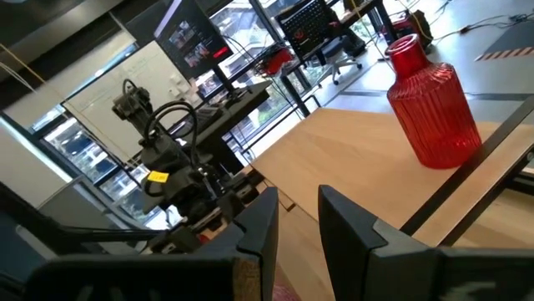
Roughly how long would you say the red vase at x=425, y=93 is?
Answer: 5.1 in
